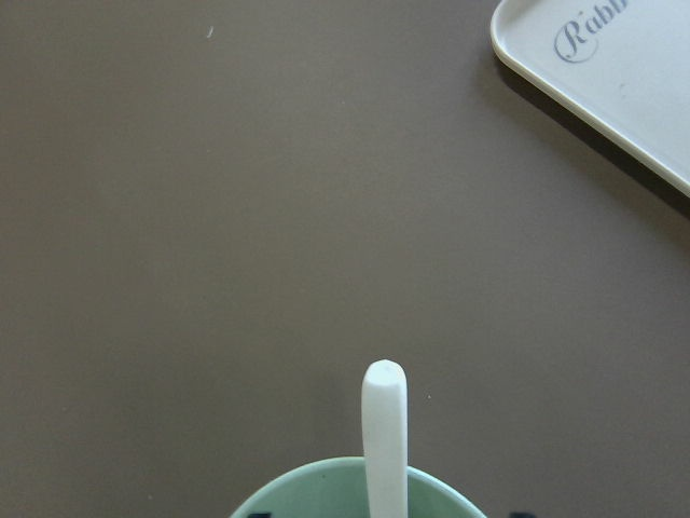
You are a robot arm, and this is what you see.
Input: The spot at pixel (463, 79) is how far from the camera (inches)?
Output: 12.2 in
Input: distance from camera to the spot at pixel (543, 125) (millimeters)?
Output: 290 mm
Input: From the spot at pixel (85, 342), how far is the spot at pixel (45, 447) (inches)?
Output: 2.4 in
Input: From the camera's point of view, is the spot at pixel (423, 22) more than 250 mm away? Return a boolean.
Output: true
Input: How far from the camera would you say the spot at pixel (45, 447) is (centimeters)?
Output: 28.1 cm
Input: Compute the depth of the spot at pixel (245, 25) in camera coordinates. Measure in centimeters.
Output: 36.3 cm
